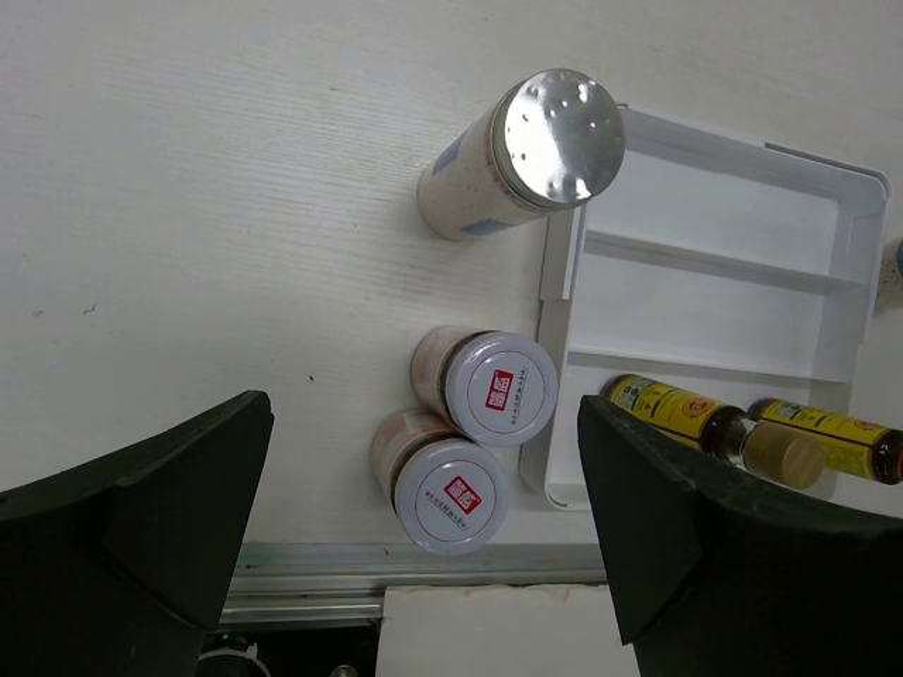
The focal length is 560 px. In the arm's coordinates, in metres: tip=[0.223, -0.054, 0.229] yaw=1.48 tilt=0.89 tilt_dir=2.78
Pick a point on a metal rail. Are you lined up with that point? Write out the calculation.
Metal rail: pixel (312, 566)
Going straight down, the gripper lands at: (328, 355)
Gap right in the image ≈ -0.011 m
Gap up in the image ≈ -0.143 m
Image right, in the arm's axes = (cos(yaw), sin(yaw)) = (cos(1.48), sin(1.48)) = (0.091, 0.996)
Image up, in the arm's axes = (-sin(yaw), cos(yaw)) = (-0.996, 0.091)
Move = gap right × image right + gap up × image up = -0.011 × (0.091, 0.996) + (-0.143) × (-0.996, 0.091) = (0.141, -0.024) m
Target = tip + move = (0.223, -0.054) + (0.141, -0.024) = (0.364, -0.078) m
Length of the move = √(0.141² + (-0.024)²) = 0.143 m
Lined up (within 0.02 m)? 0.143 ≥ 0.02, so no
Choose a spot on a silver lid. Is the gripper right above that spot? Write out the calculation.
Silver lid: pixel (543, 148)
Going straight down, the gripper lands at: (328, 355)
Gap right in the image ≈ 0.072 m
Gap up in the image ≈ 0.095 m
Image right, in the arm's axes = (cos(yaw), sin(yaw)) = (cos(1.48), sin(1.48)) = (0.091, 0.996)
Image up, in the arm's axes = (-sin(yaw), cos(yaw)) = (-0.996, 0.091)
Move = gap right × image right + gap up × image up = 0.072 × (0.091, 0.996) + 0.095 × (-0.996, 0.091) = (-0.088, 0.080) m
Target = tip + move = (0.223, -0.054) + (-0.088, 0.080) = (0.135, 0.026) m
Length of the move = √((-0.088)² + 0.080²) = 0.119 m
Lined up (within 0.02 m)? 0.119 ≥ 0.02, so no
